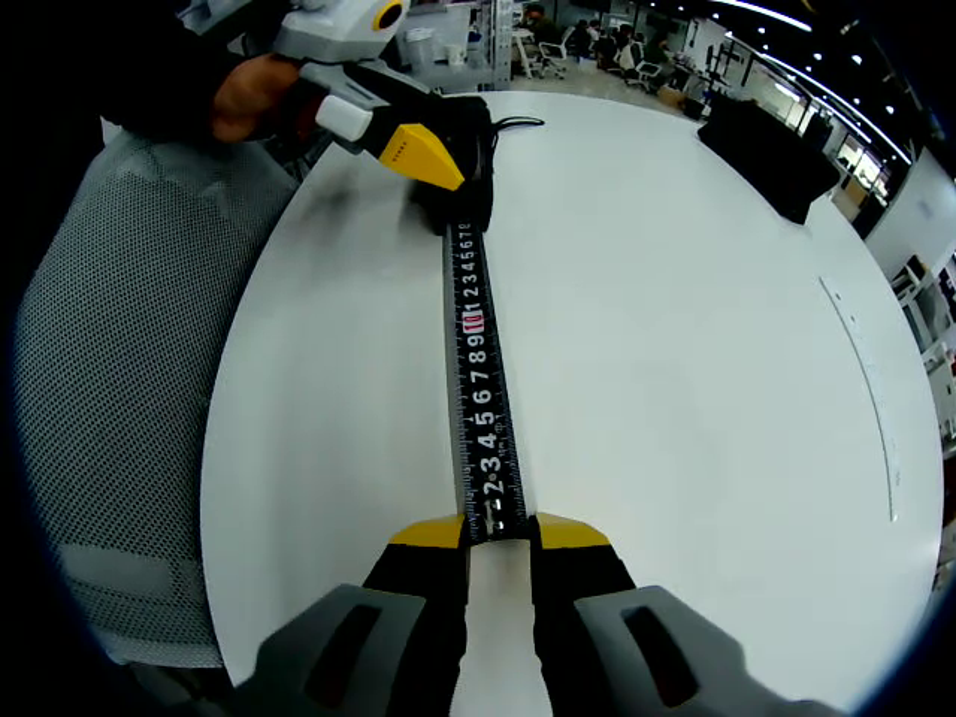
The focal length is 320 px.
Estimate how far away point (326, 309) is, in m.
0.176
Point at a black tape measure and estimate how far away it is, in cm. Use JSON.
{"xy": [486, 459], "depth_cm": 12.1}
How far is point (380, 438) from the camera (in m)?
0.141
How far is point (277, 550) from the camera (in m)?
0.113
